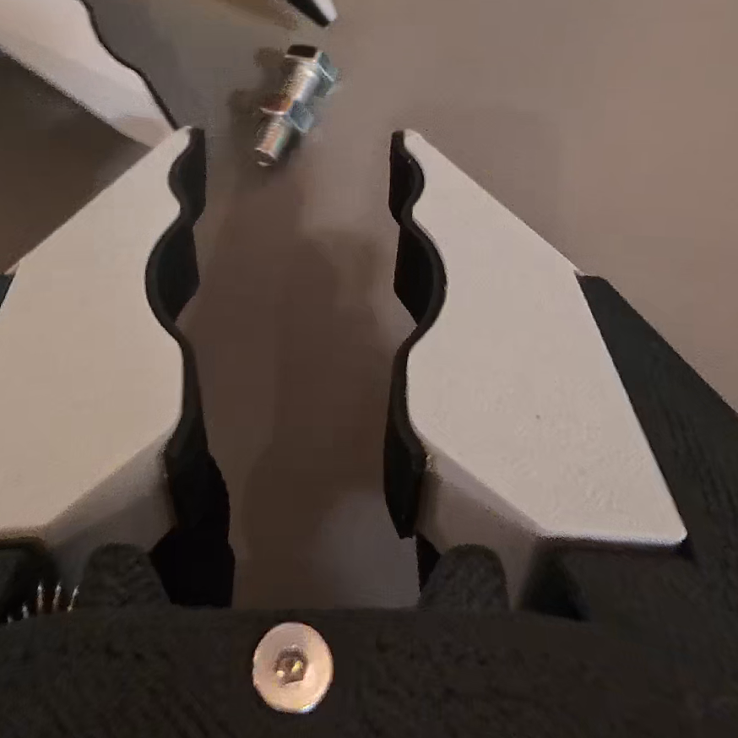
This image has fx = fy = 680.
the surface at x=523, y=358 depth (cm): 8.5
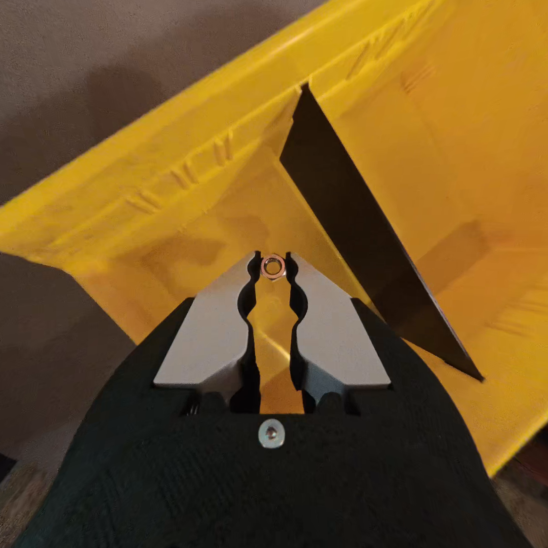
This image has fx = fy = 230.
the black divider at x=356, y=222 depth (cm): 14.7
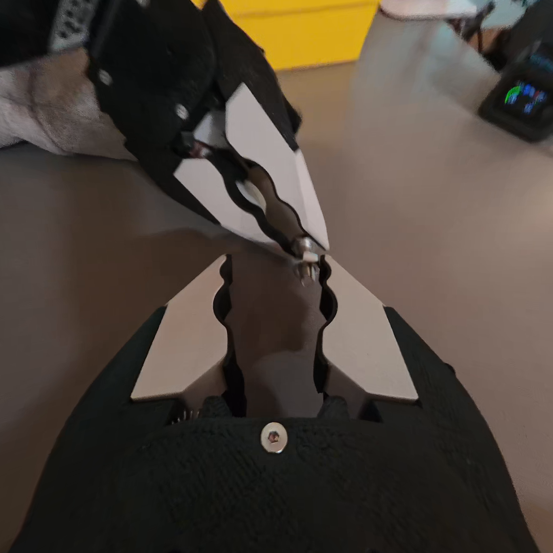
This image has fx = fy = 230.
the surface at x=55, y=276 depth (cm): 16.1
